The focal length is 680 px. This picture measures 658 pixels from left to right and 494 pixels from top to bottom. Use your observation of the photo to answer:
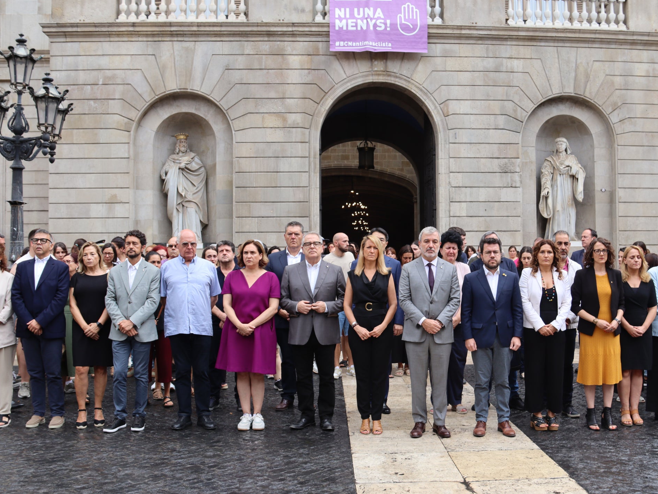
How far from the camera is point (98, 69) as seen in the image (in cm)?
1646

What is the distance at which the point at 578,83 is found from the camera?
54.1 ft

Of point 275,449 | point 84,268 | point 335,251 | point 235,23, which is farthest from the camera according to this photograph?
point 235,23

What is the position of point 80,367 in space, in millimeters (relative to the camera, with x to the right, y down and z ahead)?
(-2803, 1365, 7840)

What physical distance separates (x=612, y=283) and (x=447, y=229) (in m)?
8.94

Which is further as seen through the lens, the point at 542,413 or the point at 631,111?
the point at 631,111

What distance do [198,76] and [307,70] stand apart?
259 centimetres

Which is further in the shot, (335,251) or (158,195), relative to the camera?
(158,195)

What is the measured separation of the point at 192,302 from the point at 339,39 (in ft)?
33.7

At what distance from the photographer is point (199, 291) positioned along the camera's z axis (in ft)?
25.1

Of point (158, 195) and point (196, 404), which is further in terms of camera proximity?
point (158, 195)

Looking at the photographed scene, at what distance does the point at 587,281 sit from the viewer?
23.9 ft

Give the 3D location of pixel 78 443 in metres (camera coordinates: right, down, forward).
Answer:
(-2.54, 1.99, 7.04)

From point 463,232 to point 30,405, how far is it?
6.02m

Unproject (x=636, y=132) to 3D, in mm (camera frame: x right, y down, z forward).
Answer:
(7616, -2845, 16487)

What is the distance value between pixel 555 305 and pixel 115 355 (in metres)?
4.86

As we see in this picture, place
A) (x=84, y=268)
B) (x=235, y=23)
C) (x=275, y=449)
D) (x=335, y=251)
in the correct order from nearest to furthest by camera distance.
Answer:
1. (x=275, y=449)
2. (x=84, y=268)
3. (x=335, y=251)
4. (x=235, y=23)

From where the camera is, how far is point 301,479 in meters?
5.66

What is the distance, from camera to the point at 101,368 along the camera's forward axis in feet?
25.7

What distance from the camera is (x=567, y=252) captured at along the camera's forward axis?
8335mm

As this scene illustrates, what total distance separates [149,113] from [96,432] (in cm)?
1081

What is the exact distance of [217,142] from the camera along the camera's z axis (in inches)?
663

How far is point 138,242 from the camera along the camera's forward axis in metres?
7.82
